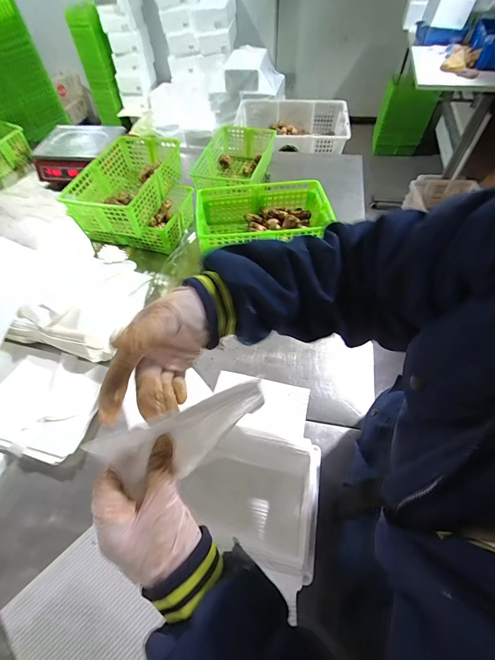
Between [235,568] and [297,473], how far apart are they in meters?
0.306

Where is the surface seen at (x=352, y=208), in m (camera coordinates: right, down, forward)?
(0.332, -0.383, 1.001)

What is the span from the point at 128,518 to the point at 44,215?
1.175m

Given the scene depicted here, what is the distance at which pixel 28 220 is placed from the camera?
1039mm

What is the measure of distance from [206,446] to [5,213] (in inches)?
48.11

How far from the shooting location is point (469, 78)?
4.334 feet

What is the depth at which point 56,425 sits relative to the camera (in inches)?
24.50

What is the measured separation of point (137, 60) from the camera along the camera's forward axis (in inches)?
81.91

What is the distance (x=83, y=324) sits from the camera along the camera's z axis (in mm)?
927

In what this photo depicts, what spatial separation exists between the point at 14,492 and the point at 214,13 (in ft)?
8.082

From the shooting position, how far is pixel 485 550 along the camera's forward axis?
0.178 metres

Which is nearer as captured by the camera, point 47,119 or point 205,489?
point 205,489

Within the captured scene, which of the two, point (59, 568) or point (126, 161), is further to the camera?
point (126, 161)

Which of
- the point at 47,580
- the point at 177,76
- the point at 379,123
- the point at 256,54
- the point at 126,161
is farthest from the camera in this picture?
the point at 177,76

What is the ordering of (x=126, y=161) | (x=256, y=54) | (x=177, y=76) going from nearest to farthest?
(x=126, y=161) < (x=256, y=54) < (x=177, y=76)

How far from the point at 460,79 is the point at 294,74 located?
1.288 metres

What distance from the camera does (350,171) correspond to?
1084mm

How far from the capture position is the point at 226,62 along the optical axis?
71.14 inches

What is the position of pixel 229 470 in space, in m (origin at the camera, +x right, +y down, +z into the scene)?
(-0.033, 0.244, 0.531)

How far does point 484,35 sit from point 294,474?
6.372 feet

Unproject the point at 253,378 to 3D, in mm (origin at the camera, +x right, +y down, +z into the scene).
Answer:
(12, 111, 695)

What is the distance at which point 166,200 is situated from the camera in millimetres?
935

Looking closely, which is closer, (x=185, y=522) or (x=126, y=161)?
(x=185, y=522)
